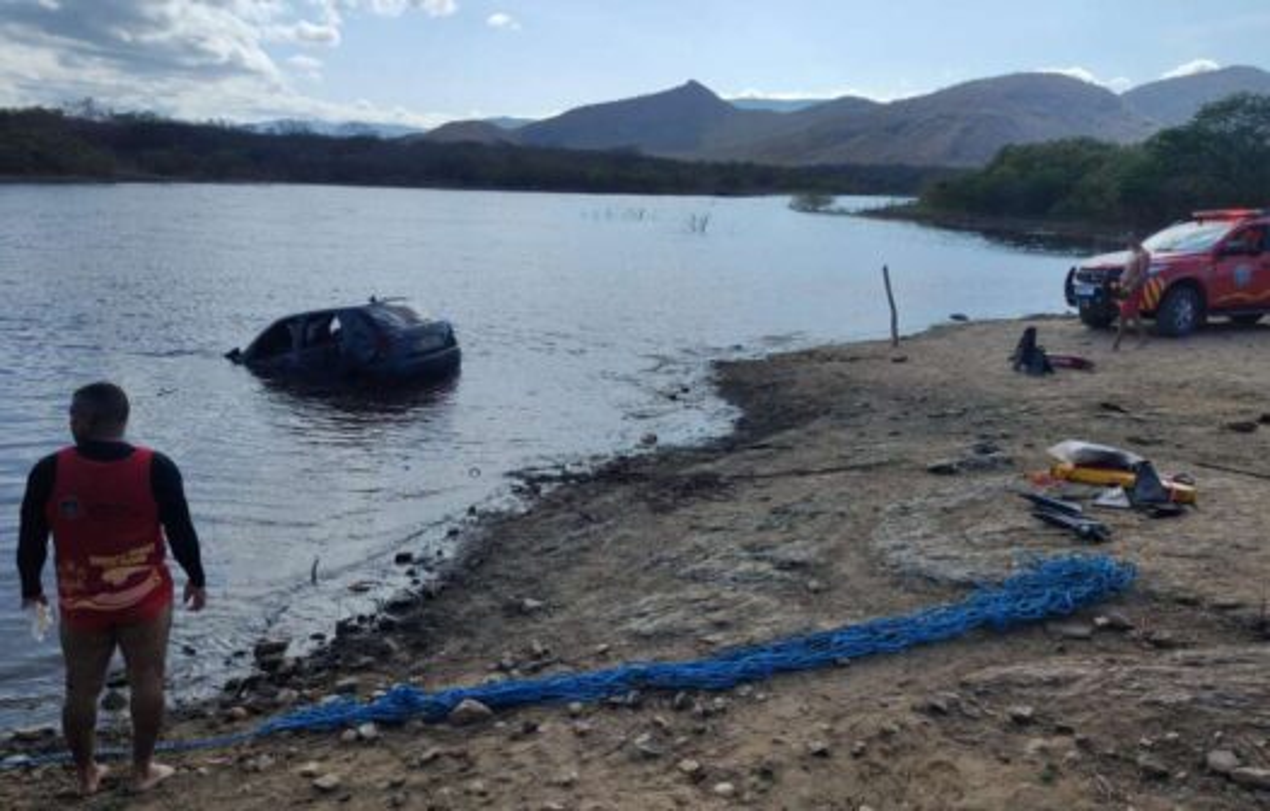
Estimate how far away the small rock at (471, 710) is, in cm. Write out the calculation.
Opposite edges: (447, 718), (494, 713)
Actual size ≈ 26.4 cm
Size in pixels = √((494 - 447)² + (718 - 713)²) = 47 px
Focal length ≈ 1100 px
Distance from the camera = focal length × actual size / size in pixels = 1100 × 26.4 / 47 = 617.9 cm
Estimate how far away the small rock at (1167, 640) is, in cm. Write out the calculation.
Opposite edges: (1146, 639), (1182, 639)
Actual size ≈ 20.2 cm
Size in pixels = 1182 - 1146 = 36 px
Distance from the camera = focal length × actual size / size in pixels = 1100 × 20.2 / 36 = 617.2 cm
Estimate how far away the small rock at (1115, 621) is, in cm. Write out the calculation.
Opposite edges: (1093, 621), (1134, 625)
Actual size ≈ 23.9 cm
Size in pixels = √((1134 - 1093)² + (625 - 621)²) = 41 px
Distance from the camera = focal length × actual size / size in pixels = 1100 × 23.9 / 41 = 641.2 cm
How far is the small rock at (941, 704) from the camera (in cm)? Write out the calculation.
Opposite edges: (917, 706), (961, 703)
Actual size ≈ 22.4 cm
Size in pixels = √((961 - 917)² + (706 - 703)²) = 44 px
Distance from the camera = focal length × actual size / size in pixels = 1100 × 22.4 / 44 = 560.0 cm
